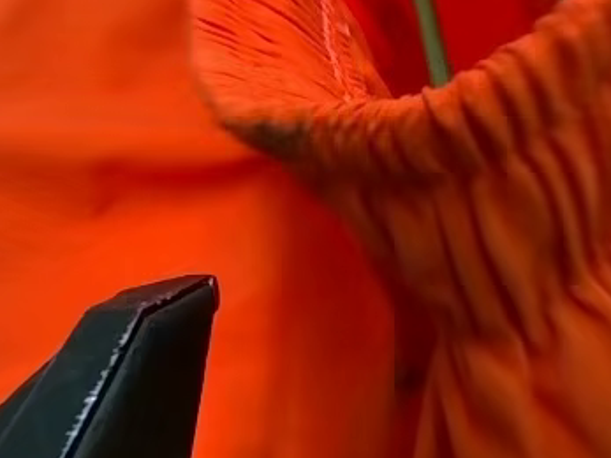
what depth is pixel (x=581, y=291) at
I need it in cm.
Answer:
Approximately 7 cm.
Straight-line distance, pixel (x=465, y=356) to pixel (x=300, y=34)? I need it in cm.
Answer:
Just about 7 cm.
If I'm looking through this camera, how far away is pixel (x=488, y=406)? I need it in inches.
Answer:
Roughly 3 in.
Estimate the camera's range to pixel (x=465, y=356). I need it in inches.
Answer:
3 in from the camera.
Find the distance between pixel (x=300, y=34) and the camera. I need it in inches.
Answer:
Its depth is about 5 in.
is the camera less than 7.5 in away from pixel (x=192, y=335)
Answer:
yes
